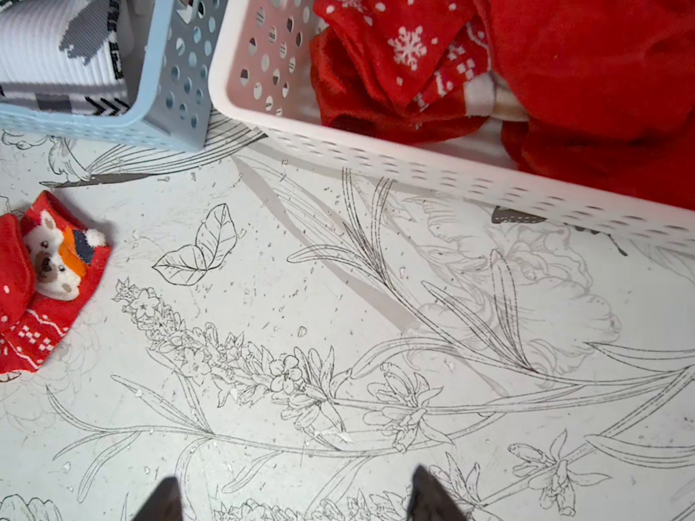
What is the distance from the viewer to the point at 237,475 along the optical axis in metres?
0.27

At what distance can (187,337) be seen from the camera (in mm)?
283

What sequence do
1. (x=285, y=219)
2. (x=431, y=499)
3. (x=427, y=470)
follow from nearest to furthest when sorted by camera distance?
1. (x=431, y=499)
2. (x=427, y=470)
3. (x=285, y=219)

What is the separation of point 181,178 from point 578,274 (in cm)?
24.6

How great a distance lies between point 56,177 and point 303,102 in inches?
7.75

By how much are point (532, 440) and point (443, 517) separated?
19.0 centimetres

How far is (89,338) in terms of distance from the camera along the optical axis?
293 millimetres

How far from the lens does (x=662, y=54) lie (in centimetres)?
18.4

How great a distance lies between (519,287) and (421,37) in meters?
0.13

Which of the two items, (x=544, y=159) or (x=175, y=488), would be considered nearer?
(x=175, y=488)

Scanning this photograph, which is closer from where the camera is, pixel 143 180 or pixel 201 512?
pixel 201 512

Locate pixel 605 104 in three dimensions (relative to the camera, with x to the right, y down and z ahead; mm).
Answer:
(107, -62, 199)

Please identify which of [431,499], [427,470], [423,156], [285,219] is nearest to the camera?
[431,499]

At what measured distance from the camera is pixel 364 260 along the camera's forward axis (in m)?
0.27

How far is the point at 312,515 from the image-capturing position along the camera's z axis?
0.26 metres

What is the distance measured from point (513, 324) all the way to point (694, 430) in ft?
0.30

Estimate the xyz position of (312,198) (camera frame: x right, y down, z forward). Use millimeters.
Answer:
(-23, -37, 277)

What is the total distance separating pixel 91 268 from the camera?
289mm

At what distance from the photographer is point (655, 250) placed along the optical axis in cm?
24.8

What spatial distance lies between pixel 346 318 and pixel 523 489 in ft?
0.41

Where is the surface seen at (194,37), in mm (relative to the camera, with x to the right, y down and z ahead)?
(-86, -116, 236)

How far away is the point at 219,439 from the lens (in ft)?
0.90

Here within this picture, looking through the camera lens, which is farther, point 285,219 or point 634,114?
point 285,219
